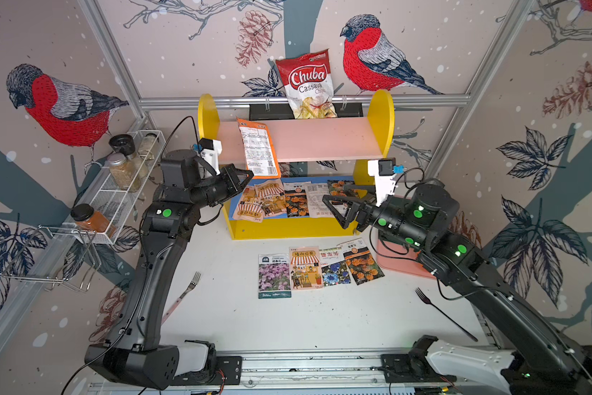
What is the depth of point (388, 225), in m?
0.51
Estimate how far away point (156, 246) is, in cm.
43.8
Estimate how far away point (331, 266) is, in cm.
96.0
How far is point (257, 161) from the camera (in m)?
0.70
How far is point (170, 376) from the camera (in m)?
0.44
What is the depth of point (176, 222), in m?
0.45
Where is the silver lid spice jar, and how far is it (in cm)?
(123, 173), 72.8 cm
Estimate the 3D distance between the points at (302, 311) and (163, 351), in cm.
52.1
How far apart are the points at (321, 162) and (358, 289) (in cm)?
58.8
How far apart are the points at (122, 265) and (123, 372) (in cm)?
55.7
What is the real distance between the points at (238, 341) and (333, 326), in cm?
30.6
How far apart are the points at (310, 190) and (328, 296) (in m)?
0.39
